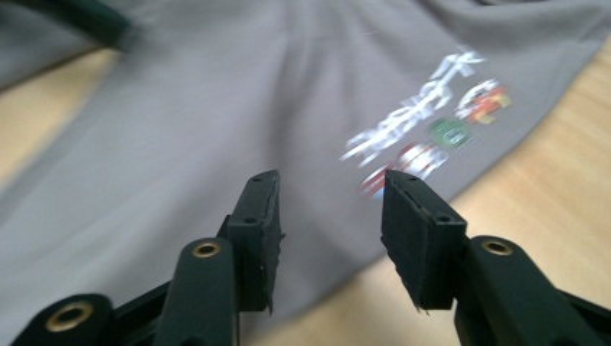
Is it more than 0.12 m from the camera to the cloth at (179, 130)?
yes
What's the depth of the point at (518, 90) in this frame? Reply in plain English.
0.178 m or so.
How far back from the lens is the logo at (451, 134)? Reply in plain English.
Estimated at 0.162 m.
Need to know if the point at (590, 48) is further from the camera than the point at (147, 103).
yes
